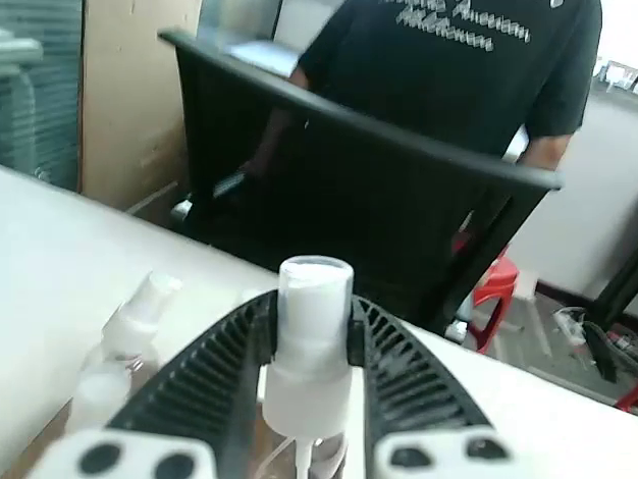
What is the true 3D distance from pixel (196, 247) to pixel (628, 69)? Measure in centimeters. No need to be exact. Answer: about 193 cm
Along the viewing direction, how far away is pixel (196, 247)? Measure in centimeters. No need to be exact. Answer: about 53 cm
Along the viewing direction, how far away is pixel (38, 383)? Measure in centimeters. No need to be exact. Answer: about 33 cm
